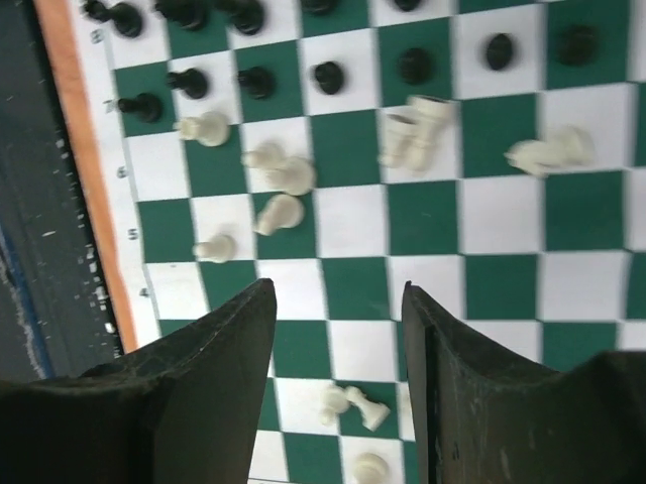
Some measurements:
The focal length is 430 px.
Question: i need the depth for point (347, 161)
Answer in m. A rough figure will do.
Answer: 0.22 metres

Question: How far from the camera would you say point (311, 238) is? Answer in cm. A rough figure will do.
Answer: 23 centimetres

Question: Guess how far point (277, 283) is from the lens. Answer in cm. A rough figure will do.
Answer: 25 centimetres

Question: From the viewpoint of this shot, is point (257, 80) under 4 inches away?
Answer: no

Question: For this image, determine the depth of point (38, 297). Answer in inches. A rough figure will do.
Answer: 12 inches

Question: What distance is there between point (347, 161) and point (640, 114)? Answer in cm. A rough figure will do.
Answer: 13 centimetres

